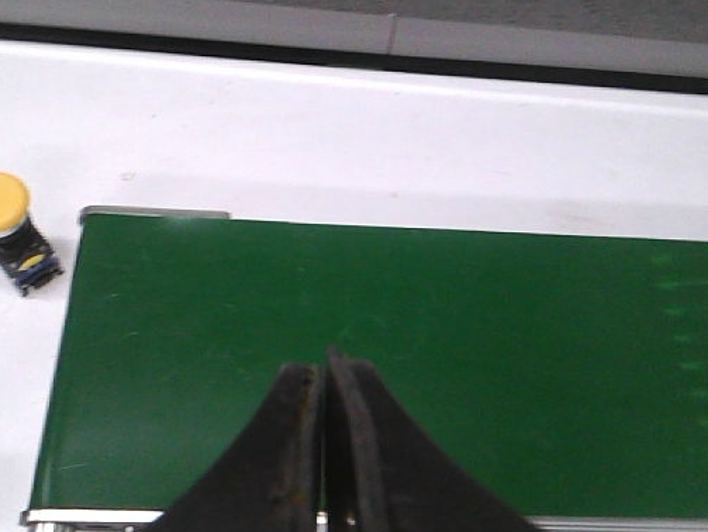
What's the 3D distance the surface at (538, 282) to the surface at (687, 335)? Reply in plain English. About 3.1 inches.
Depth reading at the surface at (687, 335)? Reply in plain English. About 14.4 inches from the camera.
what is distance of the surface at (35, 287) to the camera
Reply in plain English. Somewhere near 16.0 inches.
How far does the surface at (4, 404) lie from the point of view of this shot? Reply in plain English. About 14.7 inches from the camera.
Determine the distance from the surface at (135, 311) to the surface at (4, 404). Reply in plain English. roughly 4.2 inches
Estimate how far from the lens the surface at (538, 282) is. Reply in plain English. 14.6 inches from the camera.
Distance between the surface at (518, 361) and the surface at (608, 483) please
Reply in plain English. Looks like 2.6 inches.
